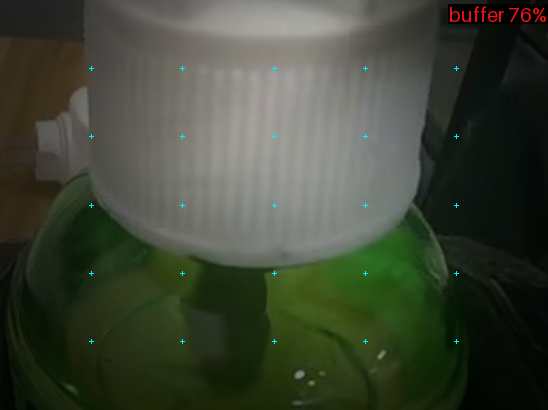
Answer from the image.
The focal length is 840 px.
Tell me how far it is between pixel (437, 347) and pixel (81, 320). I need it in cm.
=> 2.9
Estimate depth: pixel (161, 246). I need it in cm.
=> 6.4
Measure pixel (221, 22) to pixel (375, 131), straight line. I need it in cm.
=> 1.4
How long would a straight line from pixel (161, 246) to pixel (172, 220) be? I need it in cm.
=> 0.3
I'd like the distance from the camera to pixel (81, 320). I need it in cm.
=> 6.6
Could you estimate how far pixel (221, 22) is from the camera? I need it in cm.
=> 5.6
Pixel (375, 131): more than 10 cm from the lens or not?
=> No
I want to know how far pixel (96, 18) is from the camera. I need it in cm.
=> 6.1
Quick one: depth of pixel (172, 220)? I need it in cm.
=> 6.2
